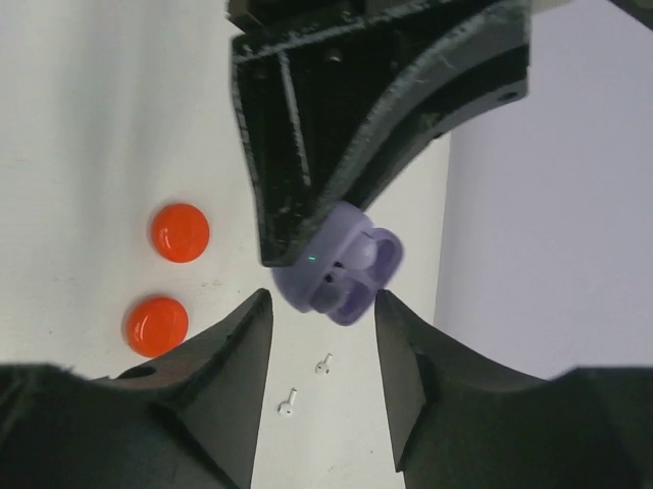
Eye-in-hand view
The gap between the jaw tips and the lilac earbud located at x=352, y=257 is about 18 millimetres.
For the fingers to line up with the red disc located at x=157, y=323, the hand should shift 132 millimetres to the left.
